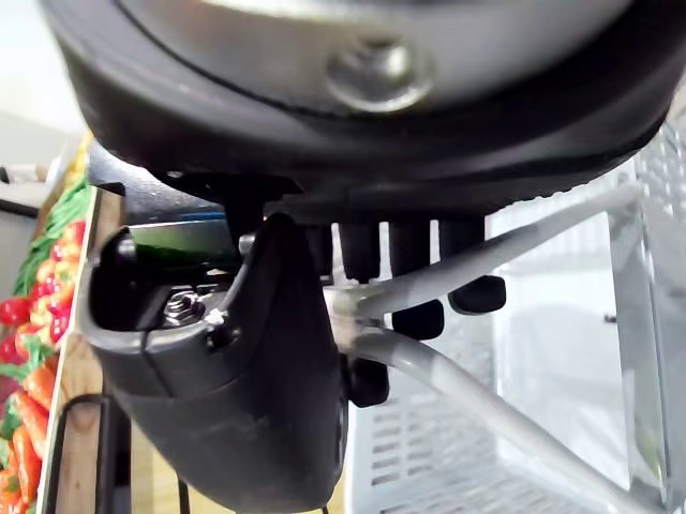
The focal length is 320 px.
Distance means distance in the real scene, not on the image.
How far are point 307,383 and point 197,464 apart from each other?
0.025 meters

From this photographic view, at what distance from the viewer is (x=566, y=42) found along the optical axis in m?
0.044

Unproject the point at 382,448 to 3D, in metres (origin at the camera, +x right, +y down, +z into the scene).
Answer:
(0.028, 0.156, 0.272)

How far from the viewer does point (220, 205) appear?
0.196ft

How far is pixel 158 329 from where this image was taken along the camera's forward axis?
0.049 m

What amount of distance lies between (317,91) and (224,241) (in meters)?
0.032

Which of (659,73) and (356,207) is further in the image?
(356,207)

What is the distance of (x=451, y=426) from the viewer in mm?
319

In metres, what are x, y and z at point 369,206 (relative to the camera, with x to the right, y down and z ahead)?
(0.005, -0.013, 0.073)

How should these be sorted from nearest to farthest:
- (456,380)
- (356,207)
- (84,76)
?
(84,76), (356,207), (456,380)

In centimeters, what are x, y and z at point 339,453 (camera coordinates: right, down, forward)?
(-0.3, 5.5, 9.3)

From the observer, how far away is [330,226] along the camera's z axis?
4.39 inches

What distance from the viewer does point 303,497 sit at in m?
0.079

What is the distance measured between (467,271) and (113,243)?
9.9 centimetres

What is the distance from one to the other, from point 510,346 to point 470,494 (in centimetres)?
14.9

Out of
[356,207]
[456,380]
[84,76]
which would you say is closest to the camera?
[84,76]

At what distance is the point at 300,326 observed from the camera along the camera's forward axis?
66 millimetres

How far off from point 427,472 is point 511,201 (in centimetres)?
29.6

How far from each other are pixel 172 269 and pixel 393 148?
0.048 meters

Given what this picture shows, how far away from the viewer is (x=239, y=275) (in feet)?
0.173

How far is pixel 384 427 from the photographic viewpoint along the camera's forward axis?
0.908 ft

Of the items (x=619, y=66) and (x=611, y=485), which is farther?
(x=611, y=485)

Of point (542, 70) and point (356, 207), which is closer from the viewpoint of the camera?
point (542, 70)
